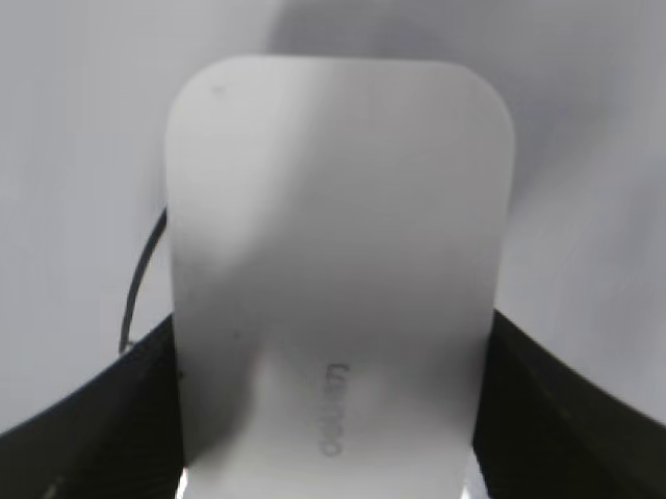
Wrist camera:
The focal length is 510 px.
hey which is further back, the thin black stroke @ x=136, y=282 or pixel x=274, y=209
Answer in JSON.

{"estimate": "thin black stroke @ x=136, y=282"}

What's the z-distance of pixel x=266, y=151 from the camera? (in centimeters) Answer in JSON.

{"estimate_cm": 9.1}

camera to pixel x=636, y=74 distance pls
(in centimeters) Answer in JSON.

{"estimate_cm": 15.4}

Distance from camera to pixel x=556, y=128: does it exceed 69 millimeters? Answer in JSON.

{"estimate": true}

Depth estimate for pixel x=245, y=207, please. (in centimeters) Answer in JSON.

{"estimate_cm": 9.3}

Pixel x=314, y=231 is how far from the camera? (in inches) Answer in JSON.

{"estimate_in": 3.7}

